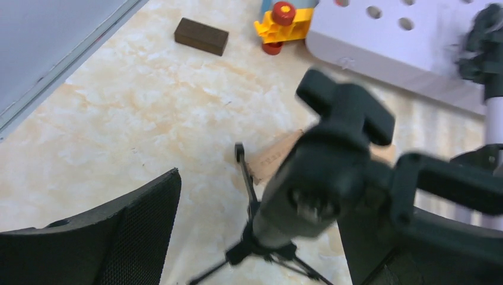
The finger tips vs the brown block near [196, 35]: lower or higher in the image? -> lower
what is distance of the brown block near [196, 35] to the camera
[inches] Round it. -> approx. 12 in
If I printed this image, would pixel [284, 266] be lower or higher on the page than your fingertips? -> lower
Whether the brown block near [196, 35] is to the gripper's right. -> no
